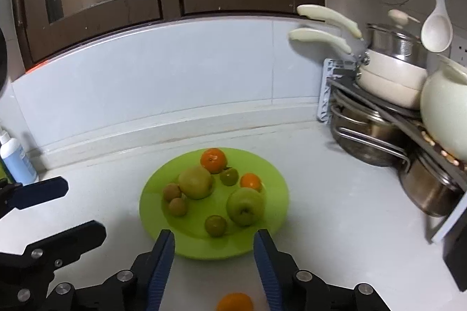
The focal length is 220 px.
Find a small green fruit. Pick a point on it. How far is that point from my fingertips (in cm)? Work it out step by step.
Where the fingertips would meet: at (215, 235), depth ≈ 12.9 cm
Small green fruit: at (215, 225), depth ≈ 26.7 cm
Forward = object depth - fingertip depth = 26.7 - 12.9 = 13.8 cm
Right of the fingertips ≈ 0.1 cm
Down from the fingertips ≈ 2.6 cm
Straight-line distance = √(forward² + right² + down²) = √(13.8² + 0.1² + 2.6²) = 14.0 cm
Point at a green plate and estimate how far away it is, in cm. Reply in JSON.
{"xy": [193, 242], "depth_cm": 26.5}
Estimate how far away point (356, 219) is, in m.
0.276
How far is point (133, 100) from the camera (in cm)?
41.6
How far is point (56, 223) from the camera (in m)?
0.315
